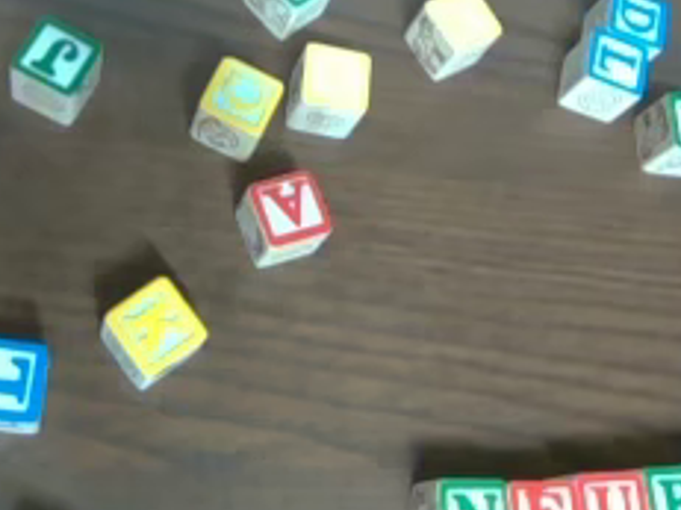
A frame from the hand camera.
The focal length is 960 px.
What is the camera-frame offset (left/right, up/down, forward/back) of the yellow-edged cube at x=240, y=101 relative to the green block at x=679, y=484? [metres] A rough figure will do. 0.18 left, 0.16 up, 0.02 forward
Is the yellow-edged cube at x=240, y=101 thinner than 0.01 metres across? nope
